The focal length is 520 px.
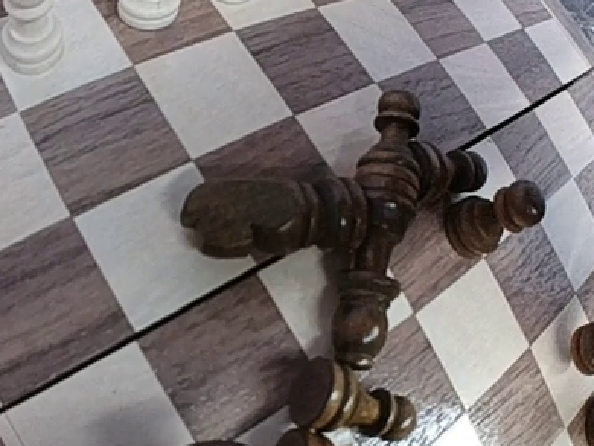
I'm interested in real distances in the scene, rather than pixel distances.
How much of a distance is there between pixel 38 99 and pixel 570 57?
0.206 meters

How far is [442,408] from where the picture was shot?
123mm

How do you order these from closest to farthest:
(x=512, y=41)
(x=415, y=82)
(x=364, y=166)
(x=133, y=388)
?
(x=133, y=388) < (x=364, y=166) < (x=415, y=82) < (x=512, y=41)

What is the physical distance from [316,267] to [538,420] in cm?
8.2

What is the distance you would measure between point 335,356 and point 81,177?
0.222 feet

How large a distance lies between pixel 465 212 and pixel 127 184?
0.085m

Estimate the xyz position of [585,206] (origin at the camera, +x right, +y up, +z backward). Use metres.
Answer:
(0.105, 0.007, -0.171)

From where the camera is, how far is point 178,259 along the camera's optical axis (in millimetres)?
110

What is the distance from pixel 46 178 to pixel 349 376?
3.00 inches

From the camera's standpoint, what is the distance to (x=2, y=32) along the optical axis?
104mm

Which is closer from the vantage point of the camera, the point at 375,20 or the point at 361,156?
the point at 361,156

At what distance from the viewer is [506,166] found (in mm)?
158

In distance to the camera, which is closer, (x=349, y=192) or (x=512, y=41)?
(x=349, y=192)

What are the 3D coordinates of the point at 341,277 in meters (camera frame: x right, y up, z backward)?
(0.010, -0.012, -0.113)

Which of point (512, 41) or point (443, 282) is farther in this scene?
point (512, 41)

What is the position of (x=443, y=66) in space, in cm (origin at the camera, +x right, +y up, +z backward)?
(4.9, 5.1, -16.3)

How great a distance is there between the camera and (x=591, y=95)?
197 millimetres

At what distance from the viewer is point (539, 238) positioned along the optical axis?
0.509 ft

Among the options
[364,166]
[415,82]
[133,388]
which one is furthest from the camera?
[415,82]

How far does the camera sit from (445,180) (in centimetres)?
12.8

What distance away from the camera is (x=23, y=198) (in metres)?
0.101

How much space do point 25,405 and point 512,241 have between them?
13.6 centimetres

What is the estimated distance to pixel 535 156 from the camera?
16.6 centimetres
